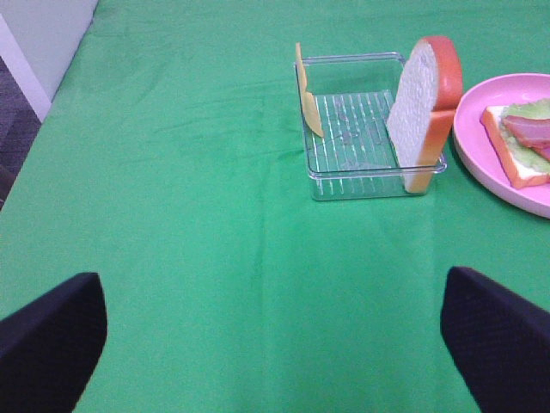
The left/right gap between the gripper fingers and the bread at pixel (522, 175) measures 25.3 cm right.
